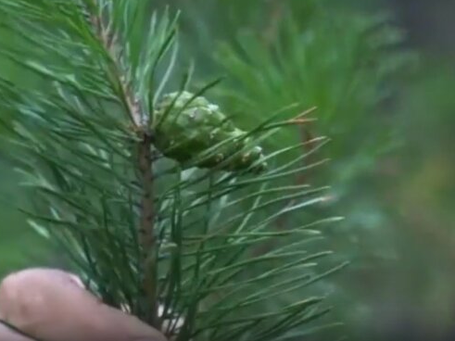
Can I get the width of the young green pine cone at x=202, y=135, in cm? Reply in plain English.
Around 2.0 cm, I'd say.
How long is the young green pine cone at x=202, y=135 from one end to the other, in cm? Reply in plain English.
Around 3.8 cm long.
Work out how far the young green pine cone at x=202, y=135 is from the camera's viewpoint. In cm, please. Reply in plain English.
Depth: 60.1 cm.
